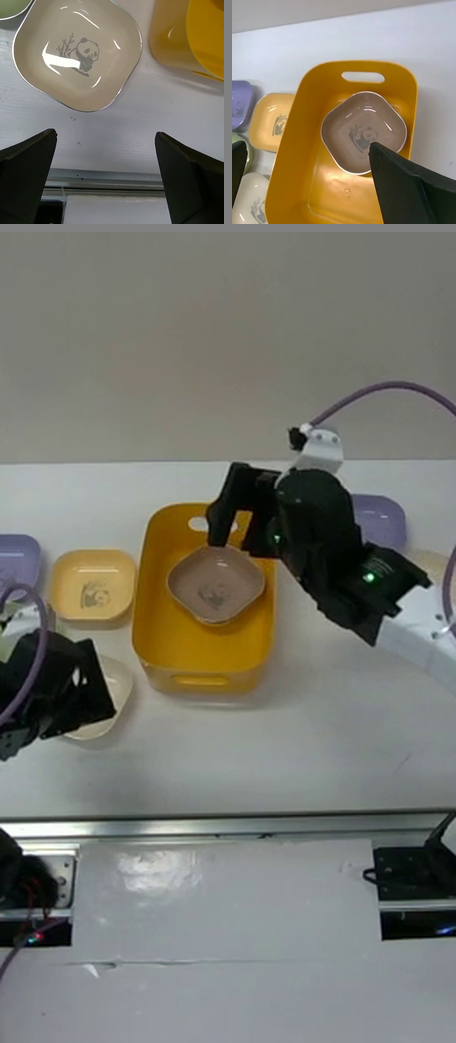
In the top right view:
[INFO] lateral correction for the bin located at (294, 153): Left
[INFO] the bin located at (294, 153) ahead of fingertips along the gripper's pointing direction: 5.3 in
